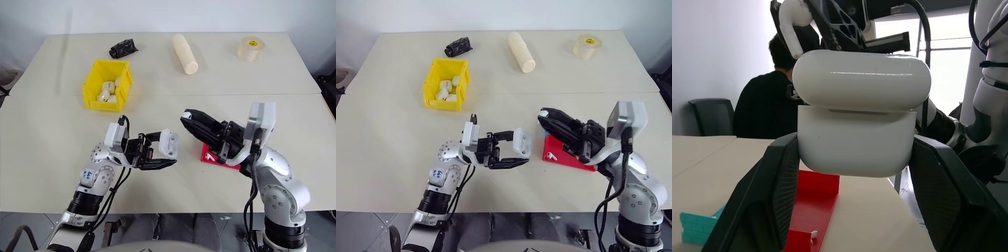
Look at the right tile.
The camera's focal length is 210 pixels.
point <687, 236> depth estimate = 0.229 metres
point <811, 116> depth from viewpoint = 0.085 metres
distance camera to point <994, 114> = 0.292 metres
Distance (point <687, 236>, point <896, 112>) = 0.274 metres
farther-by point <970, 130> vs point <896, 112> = 0.248 metres
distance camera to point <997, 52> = 0.264 metres
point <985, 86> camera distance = 0.292 metres
